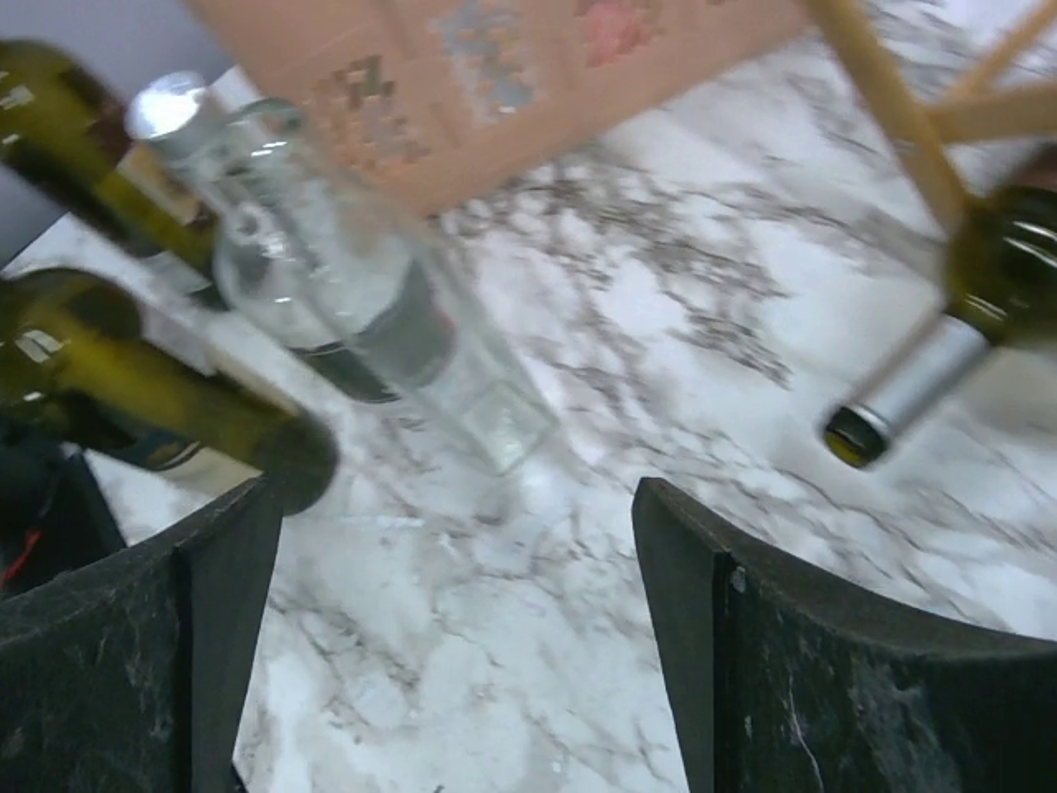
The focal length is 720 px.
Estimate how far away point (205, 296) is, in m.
0.512
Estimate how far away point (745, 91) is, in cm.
46.9
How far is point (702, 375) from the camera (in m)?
0.408
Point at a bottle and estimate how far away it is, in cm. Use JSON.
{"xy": [80, 370], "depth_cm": 28.9}
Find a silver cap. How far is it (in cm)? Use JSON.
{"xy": [175, 116], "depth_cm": 26.3}
